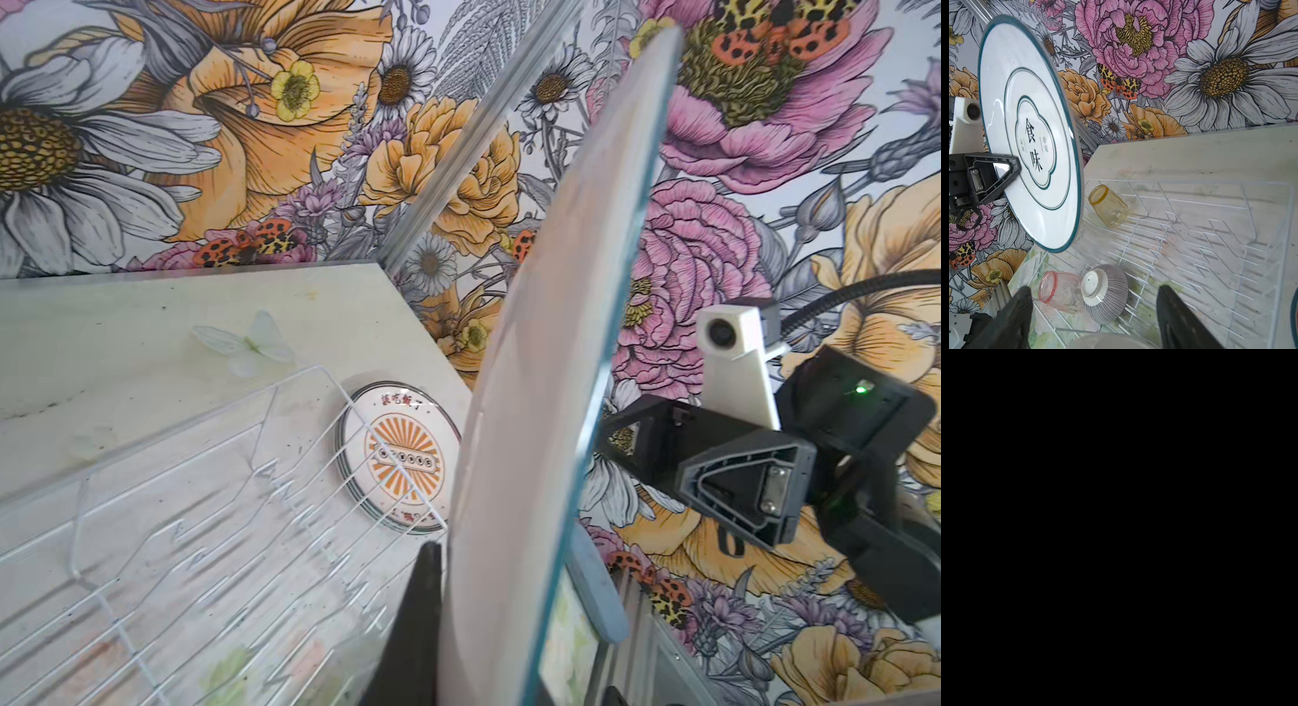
Find the distance between the yellow tumbler at (x=1107, y=208) and the camera. Tell me briefly.
The camera is separated from the yellow tumbler at (x=1107, y=208) by 50.0 centimetres.
Not the pixel distance, the real one: how far is the point at (x=1137, y=294) from the yellow tumbler at (x=1107, y=208)? Tell me briefly.
The distance of the point at (x=1137, y=294) from the yellow tumbler at (x=1107, y=208) is about 19.2 centimetres.
quick q: the bowl at (x=1105, y=293) under 60 centimetres from the cam? Write 1 for yes and 0 for no.
1
Kindly provide the distance between the point at (x=980, y=179) and the bowl at (x=1105, y=293). Tell me briefly.
A string stretched from the point at (x=980, y=179) to the bowl at (x=1105, y=293) would measure 29.7 centimetres.
Give the depth of the point at (x=1193, y=132) relative to the camera. Tell me briefly.
The depth of the point at (x=1193, y=132) is 65.8 centimetres.
